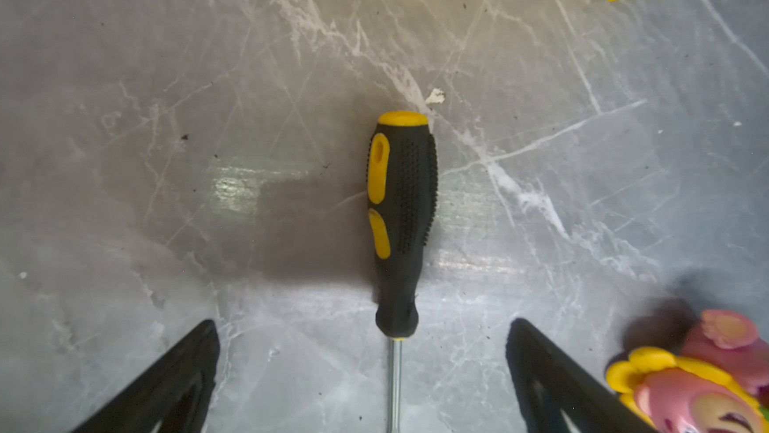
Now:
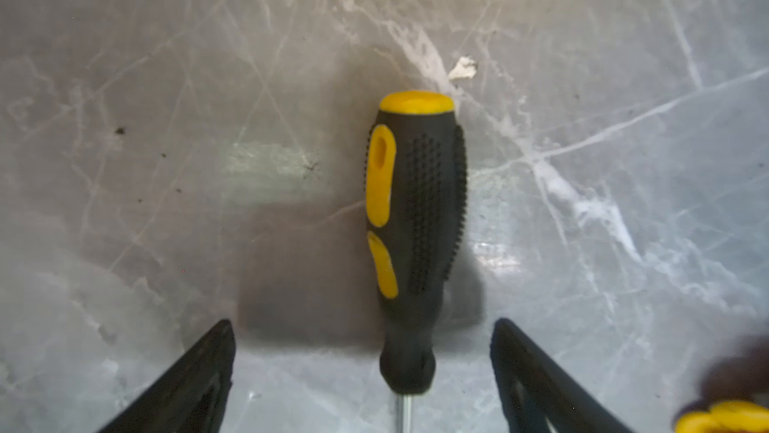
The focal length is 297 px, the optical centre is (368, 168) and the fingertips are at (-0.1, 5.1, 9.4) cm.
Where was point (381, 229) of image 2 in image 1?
[378, 205]
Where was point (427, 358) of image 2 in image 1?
[412, 310]
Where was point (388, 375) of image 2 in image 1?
[382, 324]
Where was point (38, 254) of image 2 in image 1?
[110, 233]
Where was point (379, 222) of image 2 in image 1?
[377, 200]
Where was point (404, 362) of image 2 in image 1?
[395, 311]
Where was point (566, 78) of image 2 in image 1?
[507, 104]
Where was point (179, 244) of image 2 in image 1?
[222, 225]
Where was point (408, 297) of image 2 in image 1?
[398, 255]
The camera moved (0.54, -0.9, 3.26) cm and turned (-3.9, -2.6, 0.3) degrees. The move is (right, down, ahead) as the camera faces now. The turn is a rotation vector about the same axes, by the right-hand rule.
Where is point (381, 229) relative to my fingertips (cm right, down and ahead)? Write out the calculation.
Match in image 1: (378, 205)
Lens distortion: small
Without the rotation = (378, 205) rotated by (3.9, 2.6, -0.3) degrees = (392, 185)
Parallax in y = 185 − 229 = -44 px
Pixels from centre = 185 − 168 = 17 px
Depth = (focal length × move down − pixels from centre × move ahead) / parallax = (297 × (-0.9) − 17 × 3.26) / (-44) = (-267.3 − 55.42) / (-44) = -322.72 / (-44) = 7.3 cm
Right of the camera = (x − centre x) × depth / focal length = (381 − 368) × 7.3 / 297 = 0.3 cm
Down from the camera = (y − centre y) × depth / focal length = (229 − 168) × 7.3 / 297 = 1.5 cm
Offset = (right, down, depth) − fingertips = (0.3, 1.5, 7.3) − (-0.1, 5.1, 9.4) = (0.4, -3.6, -2.1) cm
Between the fingers? no
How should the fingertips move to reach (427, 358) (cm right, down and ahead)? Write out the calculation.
Match in image 1: (412, 310)
Lens distortion: small
Without the rotation = (412, 310) rotated by (3.9, 2.6, -0.3) degrees = (425, 287)
Parallax in y = 287 − 358 = -71 px
Pixels from centre = 287 − 168 = 119 px
Depth = (focal length × move down − pixels from centre × move ahead) / parallax = (297 × (-0.9) − 119 × 3.26) / (-71) = (-267.3 − 387.94) / (-71) = -655.24 / (-71) = 9.2 cm
Right of the camera ≈ 1.9 cm
Down from the camera ≈ 5.5 cm
Offset = (right, down, depth) − fingertips = (1.9, 5.5, 9.2) − (-0.1, 5.1, 9.4) = (2.0, 0.4, -0.2) cm
Between the fingers? yes
